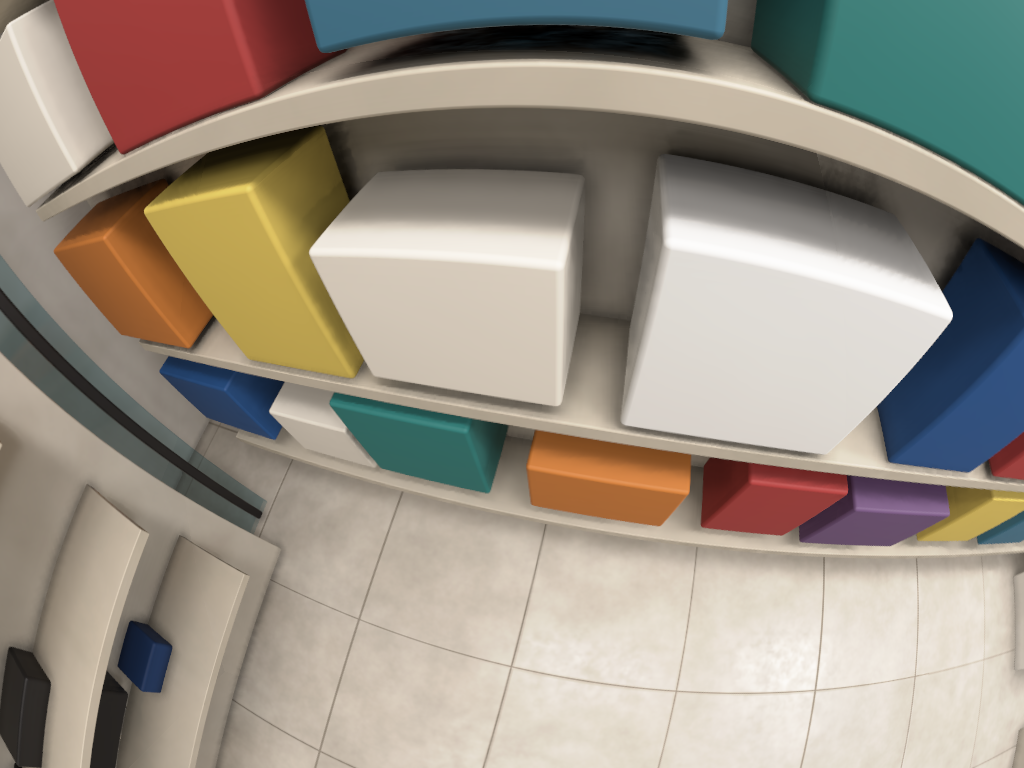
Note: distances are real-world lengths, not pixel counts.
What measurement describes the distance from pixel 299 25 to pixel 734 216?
45.1cm

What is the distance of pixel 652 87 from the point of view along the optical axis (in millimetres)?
211

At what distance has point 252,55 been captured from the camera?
0.236 metres

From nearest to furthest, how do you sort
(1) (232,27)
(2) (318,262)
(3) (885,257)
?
(1) (232,27)
(3) (885,257)
(2) (318,262)

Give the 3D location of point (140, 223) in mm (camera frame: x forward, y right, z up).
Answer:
(532, -684, 296)

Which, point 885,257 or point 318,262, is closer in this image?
point 885,257

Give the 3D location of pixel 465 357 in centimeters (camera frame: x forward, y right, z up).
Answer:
(50.6, -5.6, 3.2)

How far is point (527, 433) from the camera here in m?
1.099

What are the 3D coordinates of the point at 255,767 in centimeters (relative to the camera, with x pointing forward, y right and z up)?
(98.3, -103.3, -154.5)

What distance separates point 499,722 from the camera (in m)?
1.145

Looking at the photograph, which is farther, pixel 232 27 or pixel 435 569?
pixel 435 569

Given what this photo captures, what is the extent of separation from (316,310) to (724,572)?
5.227 ft

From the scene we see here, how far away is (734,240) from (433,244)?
10.74 inches

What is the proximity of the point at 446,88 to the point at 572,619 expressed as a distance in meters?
1.542

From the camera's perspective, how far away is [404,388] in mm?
636

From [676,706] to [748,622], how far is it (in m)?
0.412

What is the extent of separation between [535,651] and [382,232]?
56.06 inches

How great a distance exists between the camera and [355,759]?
1053 mm

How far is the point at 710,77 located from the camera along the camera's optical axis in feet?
0.641

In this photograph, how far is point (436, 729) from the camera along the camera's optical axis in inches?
44.69

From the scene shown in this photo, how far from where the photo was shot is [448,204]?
430 millimetres

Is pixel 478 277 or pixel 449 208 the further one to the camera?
pixel 449 208

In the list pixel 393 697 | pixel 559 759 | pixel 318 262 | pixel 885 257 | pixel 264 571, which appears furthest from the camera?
pixel 264 571
